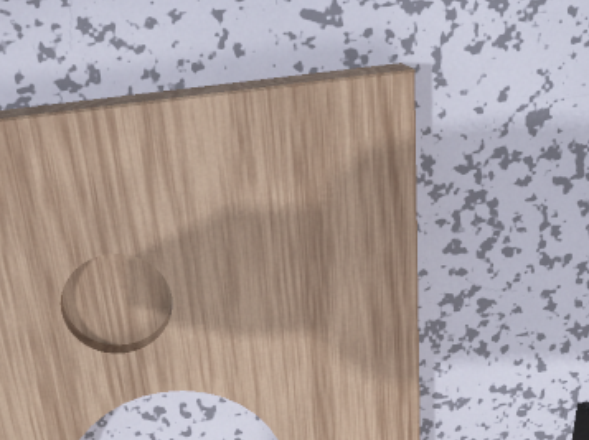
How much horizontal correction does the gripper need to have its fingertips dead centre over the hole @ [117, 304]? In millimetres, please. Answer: 19
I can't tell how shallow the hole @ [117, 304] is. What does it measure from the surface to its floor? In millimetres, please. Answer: 4
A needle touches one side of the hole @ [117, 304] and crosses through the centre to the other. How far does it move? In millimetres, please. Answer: 23
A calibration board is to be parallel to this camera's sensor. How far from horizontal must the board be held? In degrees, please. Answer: 22
